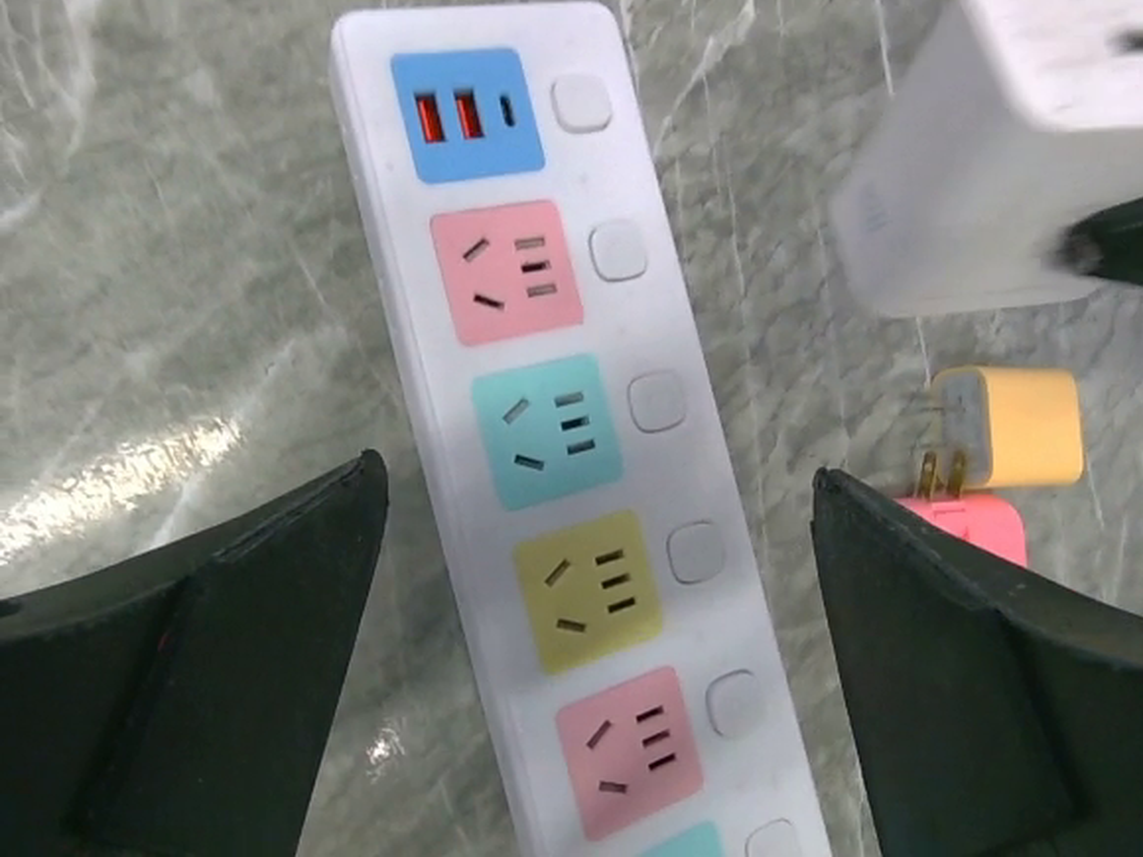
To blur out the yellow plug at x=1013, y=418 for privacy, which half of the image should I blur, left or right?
Right.

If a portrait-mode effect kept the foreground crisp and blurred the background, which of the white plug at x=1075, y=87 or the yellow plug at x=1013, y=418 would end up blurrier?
The yellow plug.

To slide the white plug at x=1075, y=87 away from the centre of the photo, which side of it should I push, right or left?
Left.

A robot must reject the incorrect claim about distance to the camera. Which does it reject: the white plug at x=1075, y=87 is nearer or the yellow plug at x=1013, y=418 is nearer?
The yellow plug is nearer.

